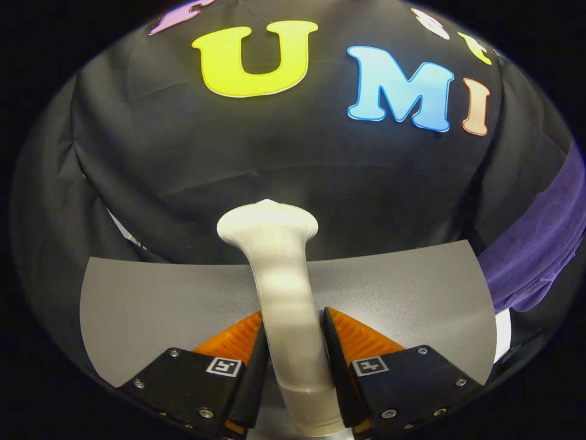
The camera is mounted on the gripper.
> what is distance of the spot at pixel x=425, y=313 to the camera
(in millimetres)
Around 147 millimetres.
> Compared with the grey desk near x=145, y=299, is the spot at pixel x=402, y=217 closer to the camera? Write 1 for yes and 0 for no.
0
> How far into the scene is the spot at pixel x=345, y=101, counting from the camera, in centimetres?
The spot at pixel x=345, y=101 sits about 44.9 centimetres away.
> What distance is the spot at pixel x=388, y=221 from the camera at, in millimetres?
Approximately 788 millimetres.
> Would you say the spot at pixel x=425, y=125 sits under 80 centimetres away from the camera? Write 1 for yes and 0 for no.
1
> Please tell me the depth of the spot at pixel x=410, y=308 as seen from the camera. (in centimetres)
Around 15.3 centimetres.
